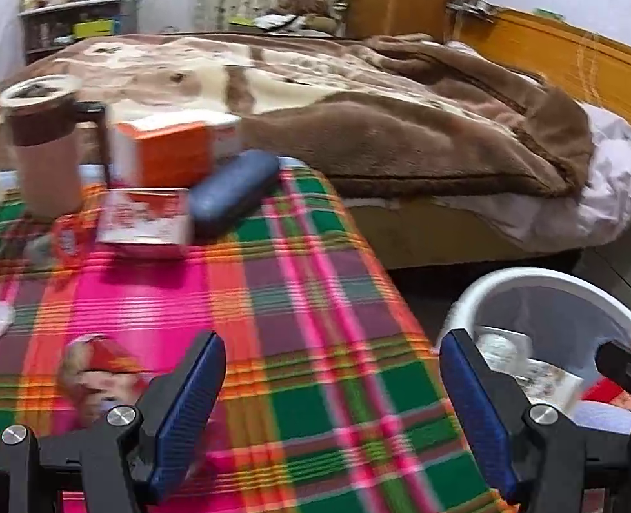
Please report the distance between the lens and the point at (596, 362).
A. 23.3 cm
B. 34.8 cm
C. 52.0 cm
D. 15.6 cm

D.

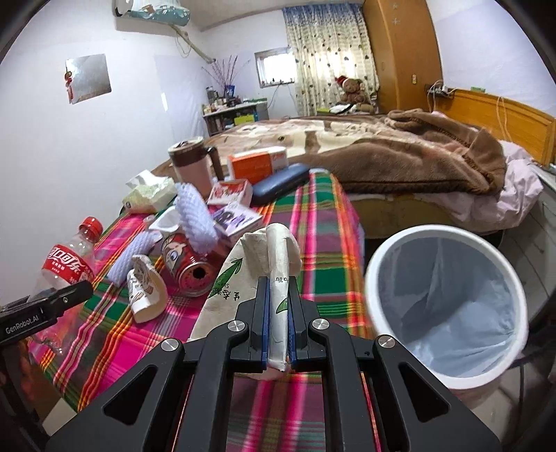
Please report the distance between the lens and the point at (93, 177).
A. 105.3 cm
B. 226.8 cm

A.

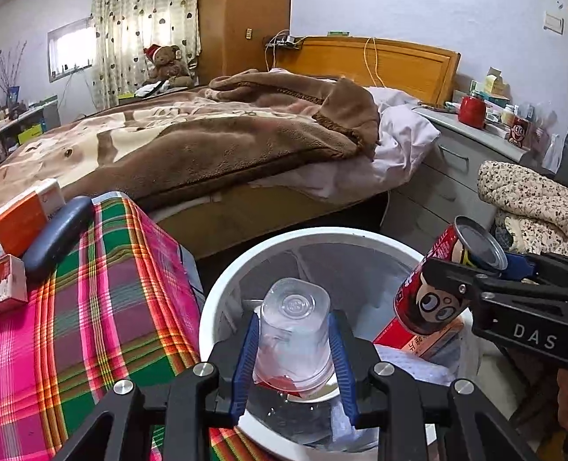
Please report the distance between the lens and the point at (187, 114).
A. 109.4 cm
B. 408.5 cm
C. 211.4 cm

A.

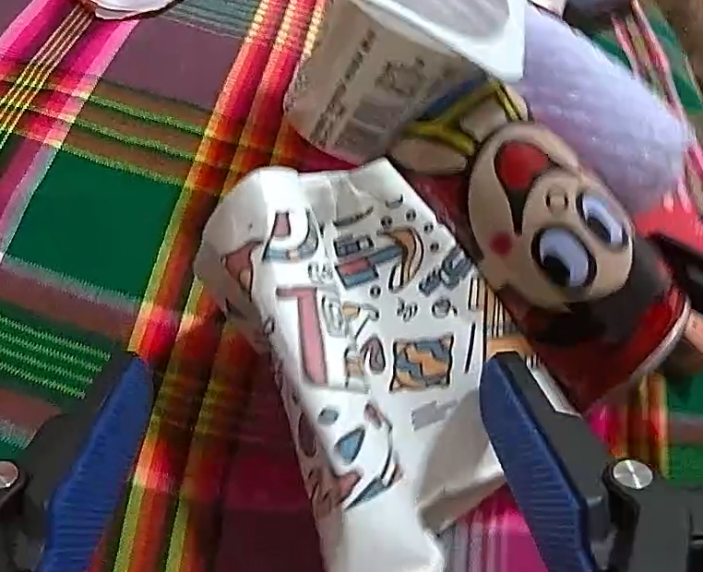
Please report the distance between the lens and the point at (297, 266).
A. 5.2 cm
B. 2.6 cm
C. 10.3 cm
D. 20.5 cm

C.

